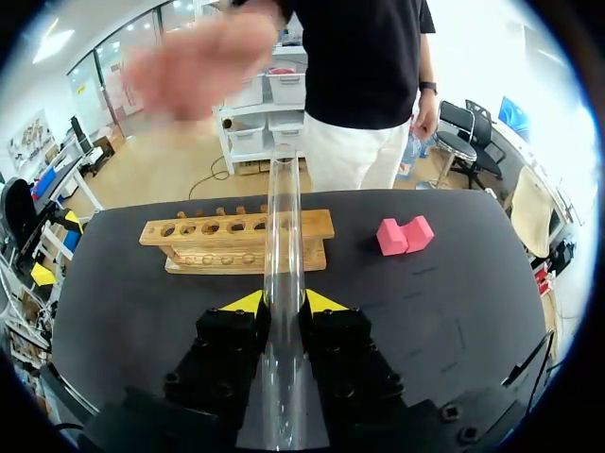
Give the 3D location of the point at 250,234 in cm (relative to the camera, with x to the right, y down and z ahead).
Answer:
(-4.1, 1.6, 20.7)

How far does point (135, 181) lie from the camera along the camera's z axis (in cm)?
175.3

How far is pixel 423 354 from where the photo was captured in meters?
0.173

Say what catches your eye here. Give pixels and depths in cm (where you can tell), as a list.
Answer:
- pink block (401, 238): 25.1 cm
- test tube (283, 208)
- wooden rack (204, 244)

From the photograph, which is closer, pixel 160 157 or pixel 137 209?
pixel 137 209

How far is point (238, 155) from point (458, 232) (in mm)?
1570

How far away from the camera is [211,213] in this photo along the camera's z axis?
341mm

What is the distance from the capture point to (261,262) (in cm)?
26.2

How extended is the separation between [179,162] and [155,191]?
1.449ft

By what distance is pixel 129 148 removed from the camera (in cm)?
237.3

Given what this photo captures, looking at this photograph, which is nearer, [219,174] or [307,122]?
[307,122]

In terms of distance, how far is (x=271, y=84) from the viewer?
3.456 feet

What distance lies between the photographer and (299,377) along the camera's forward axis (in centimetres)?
7.9

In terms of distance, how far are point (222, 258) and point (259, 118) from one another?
1.542 meters

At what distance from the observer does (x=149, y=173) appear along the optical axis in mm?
1820

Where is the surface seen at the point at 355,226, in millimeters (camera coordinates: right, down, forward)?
(107, 11, 315)

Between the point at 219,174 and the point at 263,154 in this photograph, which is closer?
the point at 263,154

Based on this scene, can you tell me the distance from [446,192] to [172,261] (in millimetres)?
573
